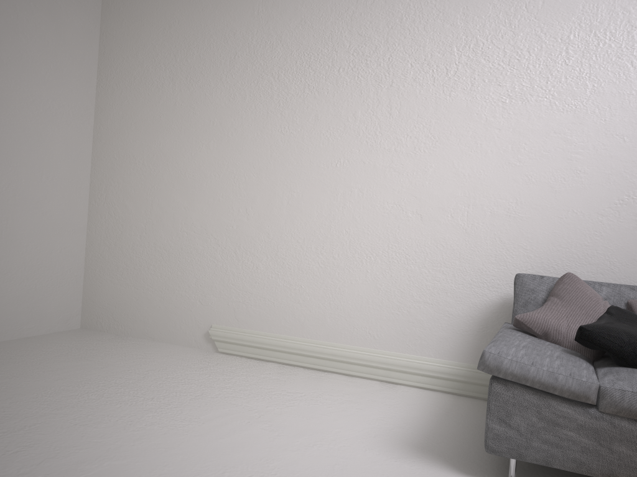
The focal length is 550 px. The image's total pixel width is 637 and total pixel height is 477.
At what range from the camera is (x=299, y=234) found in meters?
3.66

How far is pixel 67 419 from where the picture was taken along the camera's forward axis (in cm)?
243

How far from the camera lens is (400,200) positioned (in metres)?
3.40

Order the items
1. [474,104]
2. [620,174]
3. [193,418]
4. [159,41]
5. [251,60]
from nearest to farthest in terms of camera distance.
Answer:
[193,418] → [620,174] → [474,104] → [251,60] → [159,41]

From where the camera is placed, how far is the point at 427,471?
7.09 feet

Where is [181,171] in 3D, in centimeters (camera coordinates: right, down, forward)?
(-116, -50, 402)

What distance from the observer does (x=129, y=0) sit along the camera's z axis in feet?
13.9

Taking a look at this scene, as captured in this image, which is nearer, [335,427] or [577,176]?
[335,427]

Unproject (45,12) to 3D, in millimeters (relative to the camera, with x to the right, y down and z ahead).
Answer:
(-2079, -1595, 3877)

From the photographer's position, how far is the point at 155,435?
2330 mm

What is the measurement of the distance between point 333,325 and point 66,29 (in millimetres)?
2920

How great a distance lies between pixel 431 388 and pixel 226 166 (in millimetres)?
2033

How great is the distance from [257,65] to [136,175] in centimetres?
127

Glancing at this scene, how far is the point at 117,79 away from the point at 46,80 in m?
0.51

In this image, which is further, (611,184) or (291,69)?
(291,69)

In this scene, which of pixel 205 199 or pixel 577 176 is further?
pixel 205 199

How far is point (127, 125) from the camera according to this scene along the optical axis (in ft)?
13.8

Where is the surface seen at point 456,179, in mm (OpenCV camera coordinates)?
(692, -357, 3276)

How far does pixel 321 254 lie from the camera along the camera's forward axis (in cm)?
360

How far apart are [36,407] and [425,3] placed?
305 cm

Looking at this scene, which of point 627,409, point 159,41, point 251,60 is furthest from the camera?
point 159,41

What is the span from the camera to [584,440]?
6.39 feet

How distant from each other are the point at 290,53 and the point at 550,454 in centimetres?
287
